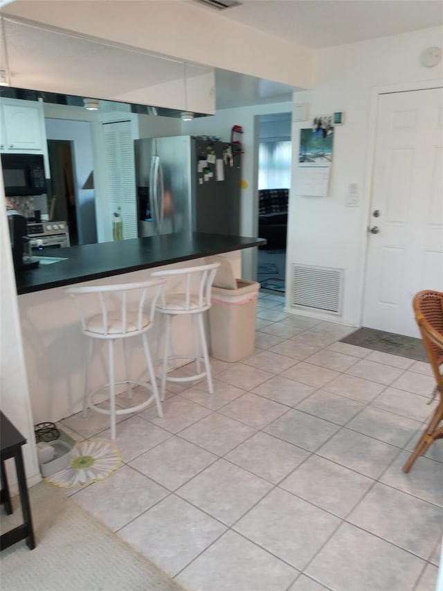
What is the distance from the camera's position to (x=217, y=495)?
2.10m

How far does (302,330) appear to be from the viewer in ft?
14.1

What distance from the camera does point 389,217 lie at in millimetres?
4008

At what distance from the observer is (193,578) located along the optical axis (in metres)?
1.67

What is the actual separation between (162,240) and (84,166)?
10.7ft

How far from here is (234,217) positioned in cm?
551

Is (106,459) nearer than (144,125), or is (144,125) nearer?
(106,459)

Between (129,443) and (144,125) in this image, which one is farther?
(144,125)

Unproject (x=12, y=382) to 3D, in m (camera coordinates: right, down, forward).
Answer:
(-0.93, 0.39, 2.02)

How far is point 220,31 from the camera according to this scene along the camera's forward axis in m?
3.22

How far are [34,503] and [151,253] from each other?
5.27 feet

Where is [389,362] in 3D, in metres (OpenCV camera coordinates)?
(1.32, 0.53, 3.56)

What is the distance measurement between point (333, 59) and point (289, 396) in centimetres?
298

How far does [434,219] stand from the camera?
376 cm

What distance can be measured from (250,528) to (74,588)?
707 millimetres

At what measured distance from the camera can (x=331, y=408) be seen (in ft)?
9.43

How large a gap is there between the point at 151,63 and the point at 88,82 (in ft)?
1.61

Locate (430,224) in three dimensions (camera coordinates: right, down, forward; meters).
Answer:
(1.75, -0.60, 3.79)

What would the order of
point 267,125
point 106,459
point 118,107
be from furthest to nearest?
1. point 267,125
2. point 118,107
3. point 106,459

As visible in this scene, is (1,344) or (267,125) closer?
(1,344)

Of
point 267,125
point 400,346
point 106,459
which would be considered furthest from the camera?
point 267,125

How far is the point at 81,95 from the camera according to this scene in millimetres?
2656

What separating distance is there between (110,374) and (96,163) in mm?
4143
